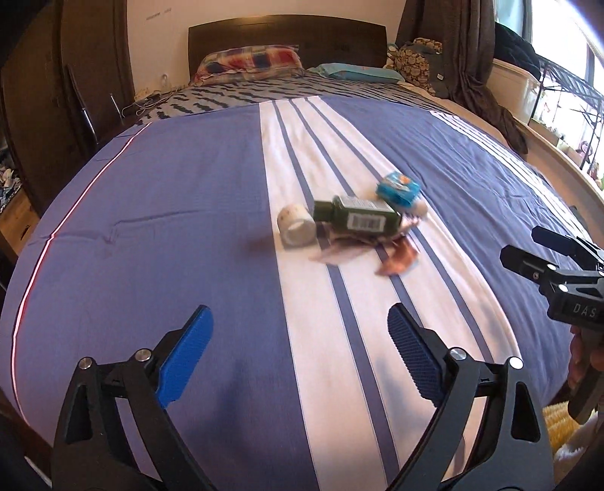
- Turning the picture a quarter turn clockwise, is the white roll then above or below the blue snack wrapper?
- above
- If a bug swapped left and right in a detector, which object would it wrongly call the right one, the white roll or the blue snack wrapper?
- the white roll
